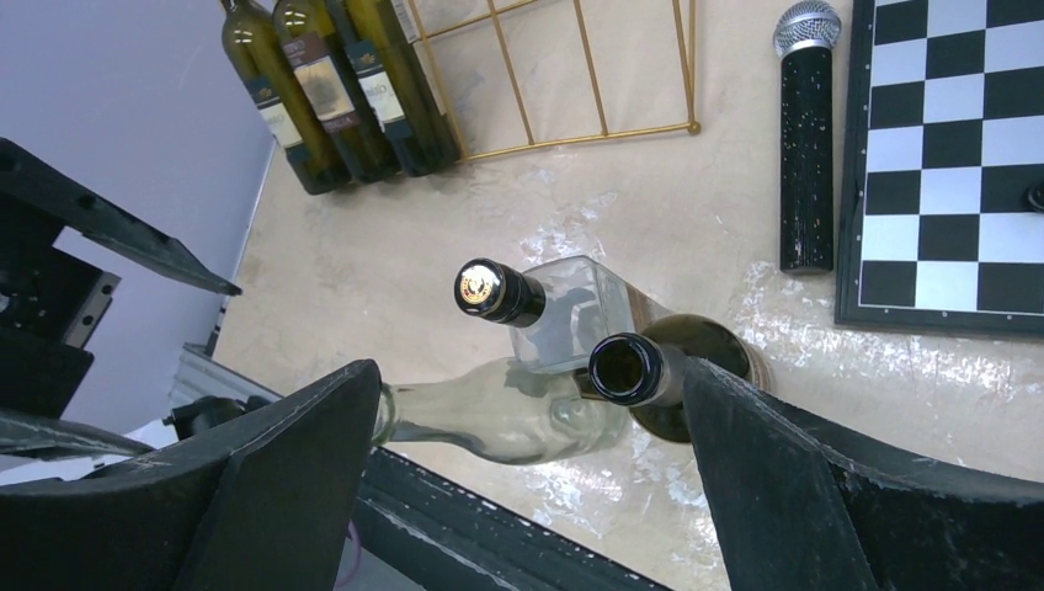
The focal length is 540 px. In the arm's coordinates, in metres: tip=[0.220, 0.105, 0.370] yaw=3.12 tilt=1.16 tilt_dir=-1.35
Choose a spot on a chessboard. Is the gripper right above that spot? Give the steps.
Chessboard: at (941, 259)
Where the gripper would land: (731, 438)
Offset right in the picture ≈ 0.163 m
Offset up in the picture ≈ 0.123 m
Picture right, in the arm's axes = (cos(yaw), sin(yaw)) = (cos(3.12), sin(3.12)) = (-1.000, 0.022)
Picture up, in the arm's axes = (-sin(yaw), cos(yaw)) = (-0.022, -1.000)
Move = offset right × picture right + offset up × picture up = 0.163 × (-1.000, 0.022) + 0.123 × (-0.022, -1.000) = (-0.166, -0.119) m
New position = tip + move = (0.220, 0.105) + (-0.166, -0.119) = (0.054, -0.014) m
Length of the move = √((-0.166)² + (-0.119)²) = 0.204 m
Lined up (within 0.02 m)? 0.204 ≥ 0.02, so no
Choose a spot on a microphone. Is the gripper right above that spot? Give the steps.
Microphone: at (807, 36)
Where the gripper would land: (731, 438)
Offset right in the picture ≈ 0.102 m
Offset up in the picture ≈ 0.314 m
Picture right, in the arm's axes = (cos(yaw), sin(yaw)) = (cos(3.12), sin(3.12)) = (-1.000, 0.022)
Picture up, in the arm's axes = (-sin(yaw), cos(yaw)) = (-0.022, -1.000)
Move = offset right × picture right + offset up × picture up = 0.102 × (-1.000, 0.022) + 0.314 × (-0.022, -1.000) = (-0.109, -0.312) m
New position = tip + move = (0.220, 0.105) + (-0.109, -0.312) = (0.111, -0.207) m
Length of the move = √((-0.109)² + (-0.312)²) = 0.330 m
Lined up (within 0.02 m)? 0.330 ≥ 0.02, so no
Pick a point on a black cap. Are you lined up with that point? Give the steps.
Black cap: at (497, 296)
Where the gripper would land: (731, 438)
Offset right in the picture ≈ -0.058 m
Offset up in the picture ≈ 0.059 m
Picture right, in the arm's axes = (cos(yaw), sin(yaw)) = (cos(3.12), sin(3.12)) = (-1.000, 0.022)
Picture up, in the arm's axes = (-sin(yaw), cos(yaw)) = (-0.022, -1.000)
Move = offset right × picture right + offset up × picture up = -0.058 × (-1.000, 0.022) + 0.059 × (-0.022, -1.000) = (0.057, -0.060) m
New position = tip + move = (0.220, 0.105) + (0.057, -0.060) = (0.277, 0.045) m
Length of the move = √(0.057² + (-0.060)²) = 0.083 m
Lined up (within 0.02 m)? 0.083 ≥ 0.02, so no
